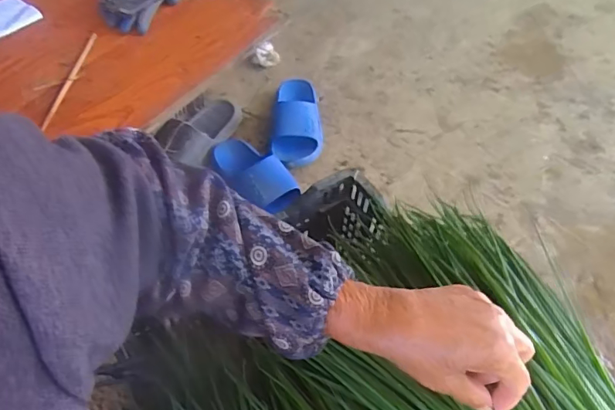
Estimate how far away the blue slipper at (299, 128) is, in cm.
101.7
